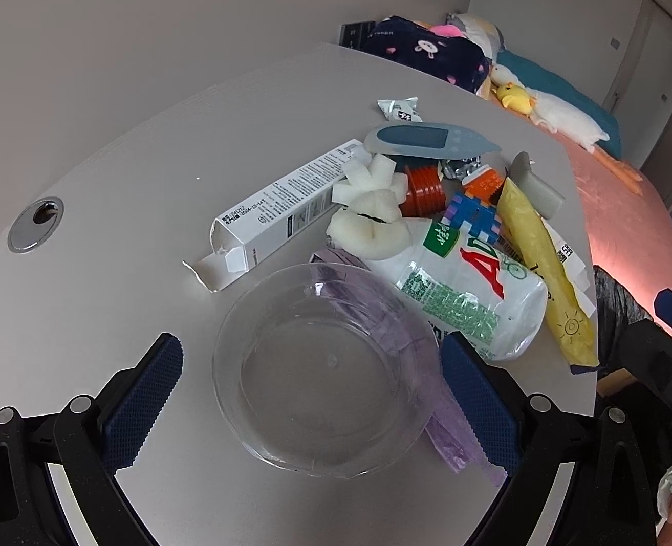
How far back from the lens is the grey table at column 117, row 217? I need it in cm. A rough figure will do. Answer: Approx. 19 cm.
From where the camera stands, is the white carton at column 286, row 206 or point column 262, row 31 closer? Answer: The white carton at column 286, row 206.
Which one's nearer, the white AD bottle at column 471, row 299 or point column 533, row 80? Answer: The white AD bottle at column 471, row 299.
If I'm looking through this camera, how far away is point column 180, row 333? I need it in cm. A rough figure will do. Answer: Approx. 16 cm.
Is point column 289, row 135 farther from the camera than the yellow packet at column 542, row 258? Answer: Yes.
Tell me if point column 245, row 252 is nearer to the camera than 22 cm. Answer: Yes.
Tell me the distance between the camera and point column 117, row 343. I need it in cm. A rough figure will do. Answer: Approx. 14 cm.
